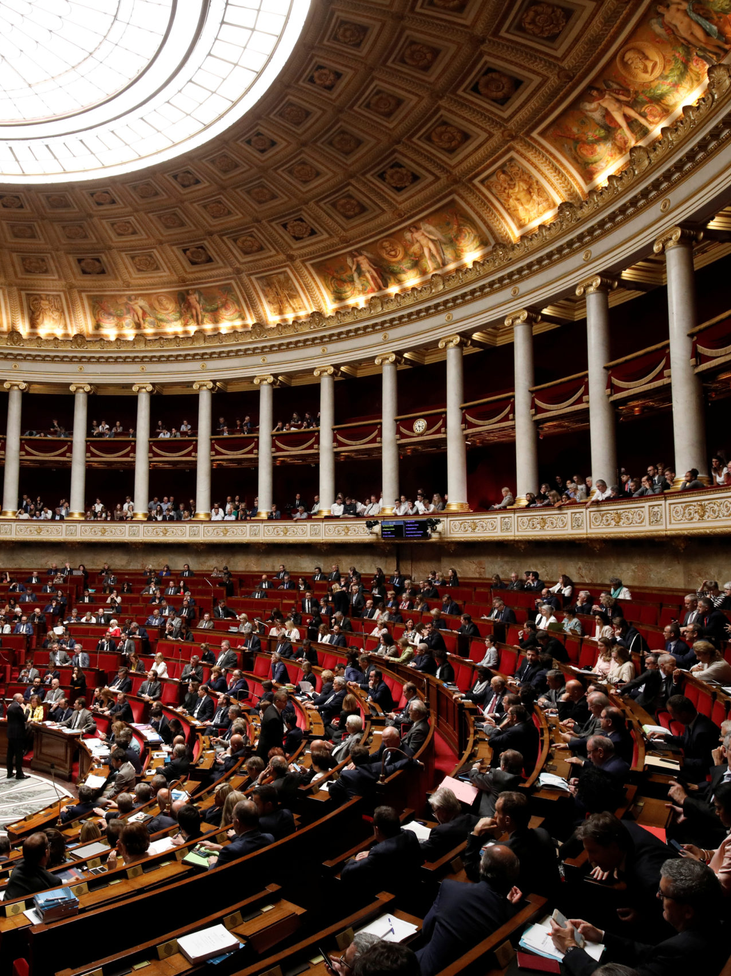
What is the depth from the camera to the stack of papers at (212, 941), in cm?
399.2
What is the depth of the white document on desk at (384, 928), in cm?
390.2
